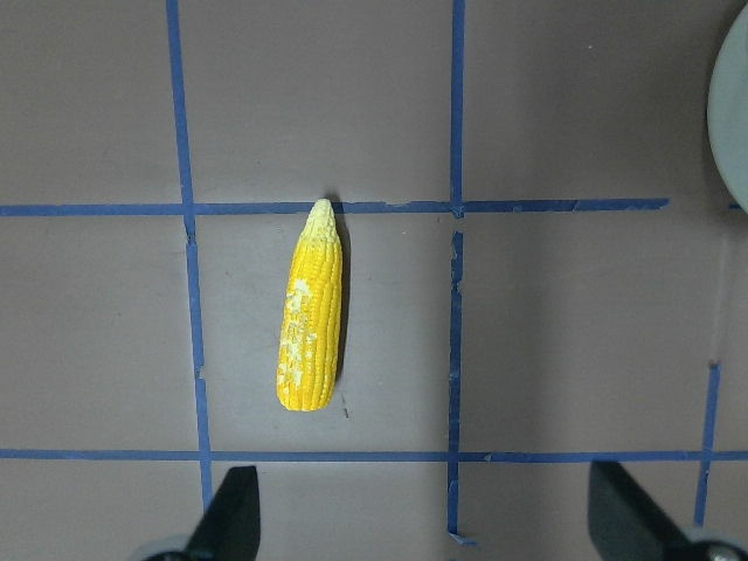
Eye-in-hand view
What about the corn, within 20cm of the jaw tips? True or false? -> false
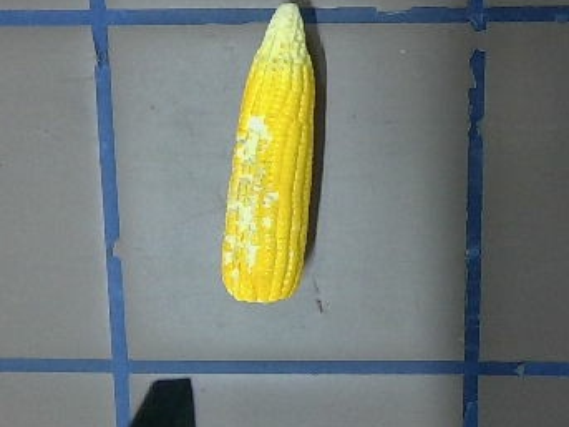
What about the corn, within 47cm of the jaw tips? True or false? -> true
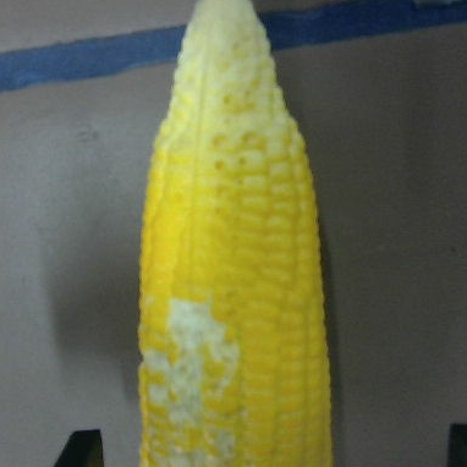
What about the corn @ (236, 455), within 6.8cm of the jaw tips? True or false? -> true
